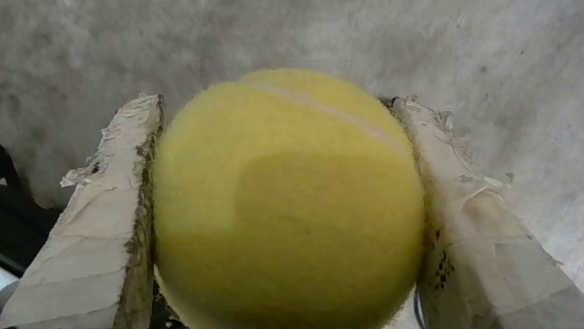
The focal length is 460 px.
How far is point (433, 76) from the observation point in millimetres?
510

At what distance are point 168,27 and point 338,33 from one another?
0.598ft

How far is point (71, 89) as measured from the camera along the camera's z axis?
486 mm

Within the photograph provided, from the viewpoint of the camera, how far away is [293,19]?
1.572 feet

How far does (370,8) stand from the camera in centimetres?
48.1

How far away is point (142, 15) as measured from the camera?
18.33 inches

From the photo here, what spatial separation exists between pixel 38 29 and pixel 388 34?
0.38 metres

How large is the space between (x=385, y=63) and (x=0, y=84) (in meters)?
0.43

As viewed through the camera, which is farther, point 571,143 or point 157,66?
point 571,143

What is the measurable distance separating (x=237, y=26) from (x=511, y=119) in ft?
1.05

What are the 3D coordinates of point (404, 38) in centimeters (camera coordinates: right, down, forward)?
(11.7, -13.3, 49.5)

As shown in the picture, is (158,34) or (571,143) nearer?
(158,34)

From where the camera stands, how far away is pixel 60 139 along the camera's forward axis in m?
0.50

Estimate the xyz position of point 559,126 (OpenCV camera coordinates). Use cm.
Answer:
(29.6, -4.4, 54.4)

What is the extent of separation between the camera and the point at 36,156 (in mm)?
509

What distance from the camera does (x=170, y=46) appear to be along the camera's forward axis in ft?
1.57

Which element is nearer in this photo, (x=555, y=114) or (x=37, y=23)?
(x=37, y=23)

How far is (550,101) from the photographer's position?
0.53 m

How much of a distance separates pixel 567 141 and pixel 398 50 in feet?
0.74

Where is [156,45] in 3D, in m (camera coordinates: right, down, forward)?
(-0.148, -0.129, 0.477)

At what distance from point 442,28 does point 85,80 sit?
0.39 metres
